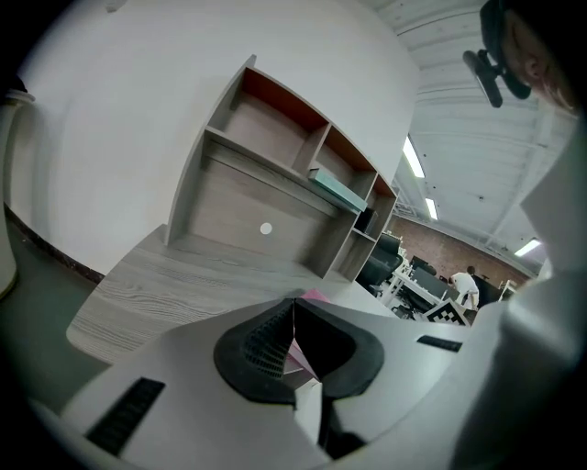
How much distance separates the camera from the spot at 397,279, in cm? 217.5 cm
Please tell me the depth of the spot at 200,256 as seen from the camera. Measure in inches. 14.6 in
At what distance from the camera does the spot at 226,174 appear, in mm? 430 mm
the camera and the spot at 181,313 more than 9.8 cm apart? yes
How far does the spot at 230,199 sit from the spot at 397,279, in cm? 295.5 cm
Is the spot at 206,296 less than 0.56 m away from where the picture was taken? yes
